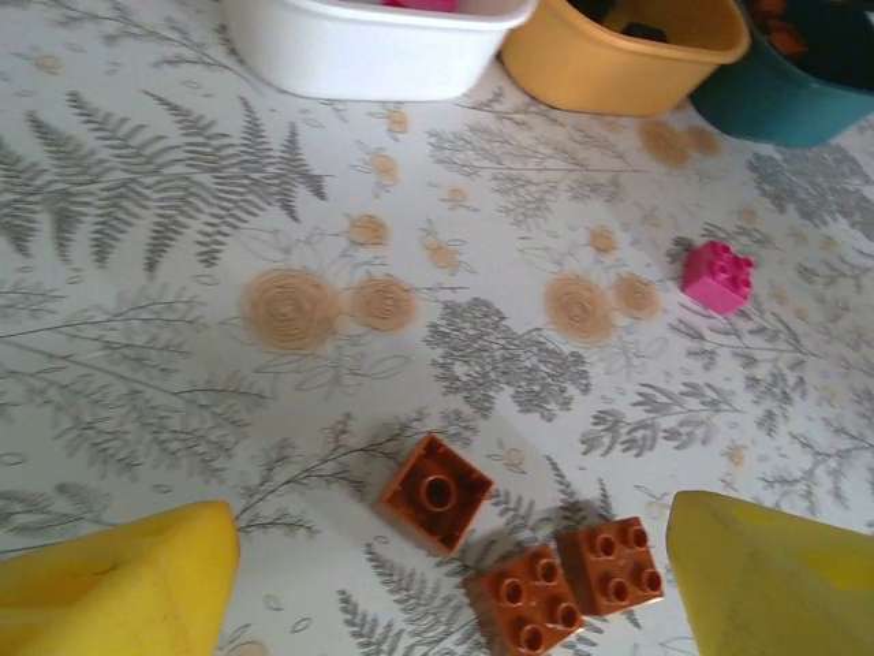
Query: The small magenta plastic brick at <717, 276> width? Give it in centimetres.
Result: Looks like 4.1cm.
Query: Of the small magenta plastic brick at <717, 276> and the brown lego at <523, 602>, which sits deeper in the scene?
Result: The small magenta plastic brick, by depth.
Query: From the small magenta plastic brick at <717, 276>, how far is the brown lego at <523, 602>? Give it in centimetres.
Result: Just about 21.1cm.
